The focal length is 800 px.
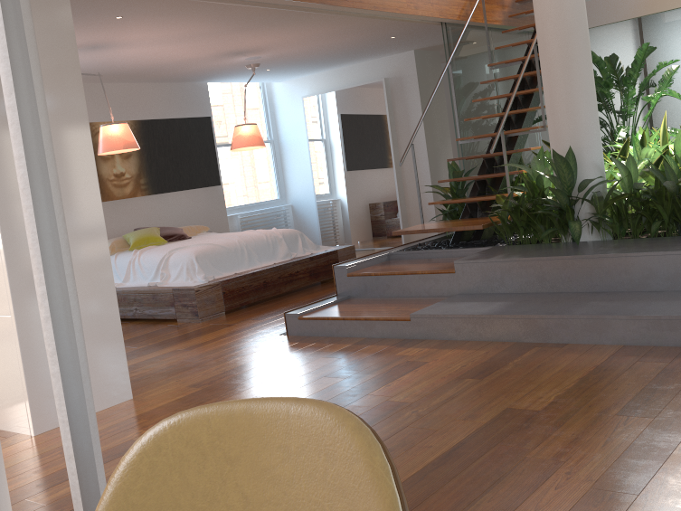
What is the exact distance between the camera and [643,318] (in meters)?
4.01

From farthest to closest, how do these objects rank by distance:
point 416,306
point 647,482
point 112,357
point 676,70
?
1. point 676,70
2. point 416,306
3. point 112,357
4. point 647,482

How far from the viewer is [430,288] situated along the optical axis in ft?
17.8

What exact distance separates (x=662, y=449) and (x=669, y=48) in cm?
732

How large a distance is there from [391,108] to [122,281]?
416cm

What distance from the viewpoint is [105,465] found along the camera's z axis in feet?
10.8

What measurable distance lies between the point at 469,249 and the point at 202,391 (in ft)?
7.88

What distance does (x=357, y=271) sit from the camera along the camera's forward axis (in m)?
5.85

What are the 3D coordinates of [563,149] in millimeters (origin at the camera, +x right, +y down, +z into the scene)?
(1476, -702, 5358)

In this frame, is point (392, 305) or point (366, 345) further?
point (392, 305)

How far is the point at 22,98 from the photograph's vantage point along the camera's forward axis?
7.07 ft

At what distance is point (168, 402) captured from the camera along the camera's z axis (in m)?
4.13

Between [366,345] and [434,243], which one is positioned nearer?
[366,345]

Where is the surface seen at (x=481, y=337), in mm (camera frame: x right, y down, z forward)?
(790, 461, 4565)

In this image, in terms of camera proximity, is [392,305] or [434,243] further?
[434,243]

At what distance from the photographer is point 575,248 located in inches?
200

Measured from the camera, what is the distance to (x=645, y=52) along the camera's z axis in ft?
26.0

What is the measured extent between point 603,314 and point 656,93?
16.4 feet

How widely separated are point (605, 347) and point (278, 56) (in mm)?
5475

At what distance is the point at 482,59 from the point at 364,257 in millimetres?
2937

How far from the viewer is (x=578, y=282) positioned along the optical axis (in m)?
4.80

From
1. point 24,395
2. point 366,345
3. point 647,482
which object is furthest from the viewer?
point 366,345

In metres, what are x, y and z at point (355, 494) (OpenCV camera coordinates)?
(0.02, 0.32, 1.11)
